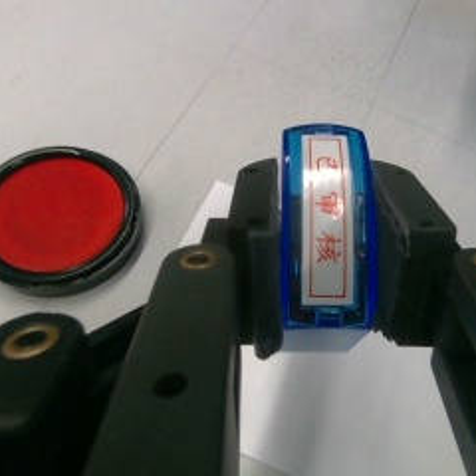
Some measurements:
What would you say the width of the white label is (millimetres)?
About 11 millimetres.
What is the true length of the white label, not its size in pixels (millimetres)?
About 41 millimetres.
How far is the translucent blue plastic stamp from where the picture was taken (millimetres)?
About 97 millimetres.
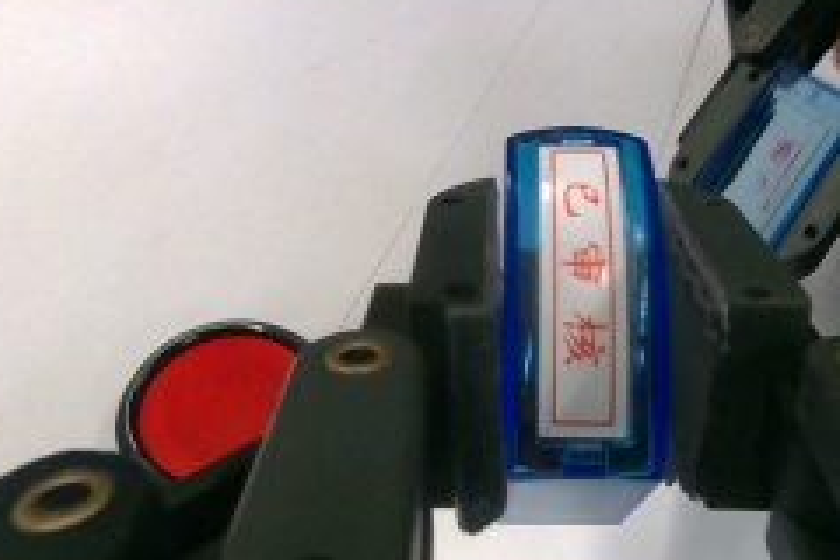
How far is the white label at x=586, y=264 from where the picture was taken (millimetres)?
About 103 millimetres.
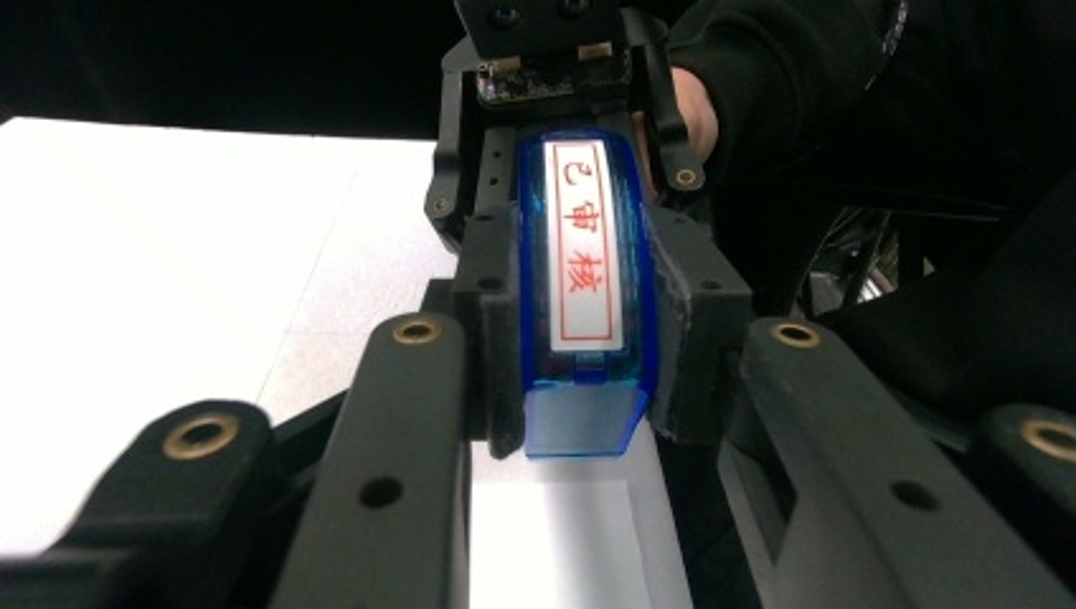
How far is the white label from where the picture was taken (millimetres)?
About 103 millimetres.
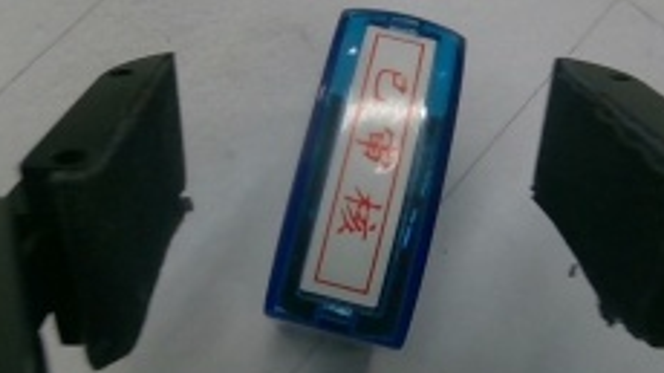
How far is the white label from where the picture was taken (millimetres)?
About 83 millimetres.
